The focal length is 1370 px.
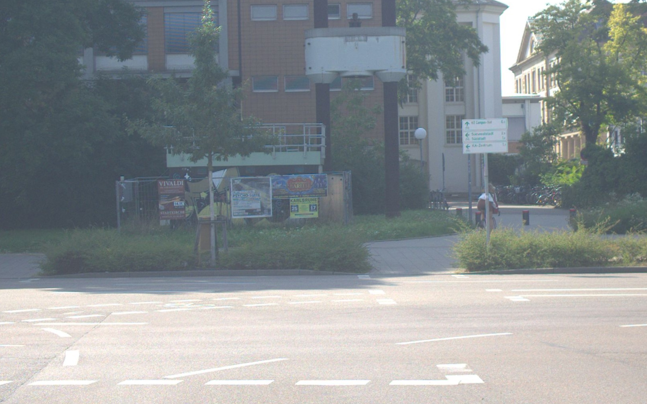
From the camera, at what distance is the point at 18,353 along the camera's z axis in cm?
1359

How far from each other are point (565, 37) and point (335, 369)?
58928mm

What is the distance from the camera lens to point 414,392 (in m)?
10.0

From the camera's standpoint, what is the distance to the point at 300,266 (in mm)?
31114

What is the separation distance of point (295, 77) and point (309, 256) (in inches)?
1548

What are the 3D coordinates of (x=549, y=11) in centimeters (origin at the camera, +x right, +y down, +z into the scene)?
(1126, -947, 6839)

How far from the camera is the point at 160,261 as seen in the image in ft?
104

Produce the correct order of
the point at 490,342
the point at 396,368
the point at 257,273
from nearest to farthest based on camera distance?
the point at 396,368 → the point at 490,342 → the point at 257,273

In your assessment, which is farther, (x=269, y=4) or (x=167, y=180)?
(x=269, y=4)

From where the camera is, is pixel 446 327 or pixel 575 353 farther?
pixel 446 327

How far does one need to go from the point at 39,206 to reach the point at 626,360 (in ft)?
145

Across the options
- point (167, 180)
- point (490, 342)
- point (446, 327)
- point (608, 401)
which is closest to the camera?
point (608, 401)

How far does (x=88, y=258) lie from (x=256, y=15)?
38.9 metres

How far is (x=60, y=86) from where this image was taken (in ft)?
140

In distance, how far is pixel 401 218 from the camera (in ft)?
148

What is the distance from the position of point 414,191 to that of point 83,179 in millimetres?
13179

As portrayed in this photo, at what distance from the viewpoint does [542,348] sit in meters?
12.7

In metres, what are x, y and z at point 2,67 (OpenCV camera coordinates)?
(-10.85, -4.50, 46.36)

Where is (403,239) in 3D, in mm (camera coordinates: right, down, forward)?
(2315, 1077, 39945)

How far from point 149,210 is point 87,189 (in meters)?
2.61

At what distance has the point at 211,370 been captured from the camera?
1152 centimetres

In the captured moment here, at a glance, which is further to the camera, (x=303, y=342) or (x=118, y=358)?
(x=303, y=342)

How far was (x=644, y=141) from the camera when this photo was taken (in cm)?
6134
